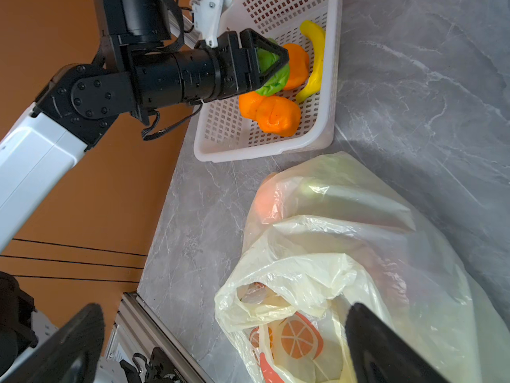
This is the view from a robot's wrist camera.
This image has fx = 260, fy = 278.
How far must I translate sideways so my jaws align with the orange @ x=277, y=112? Right 8.5 centimeters.
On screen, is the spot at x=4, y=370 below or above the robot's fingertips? Below.
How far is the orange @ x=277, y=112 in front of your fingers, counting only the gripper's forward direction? 36.4 centimeters.
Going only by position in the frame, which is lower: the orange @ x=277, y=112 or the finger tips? The finger tips.
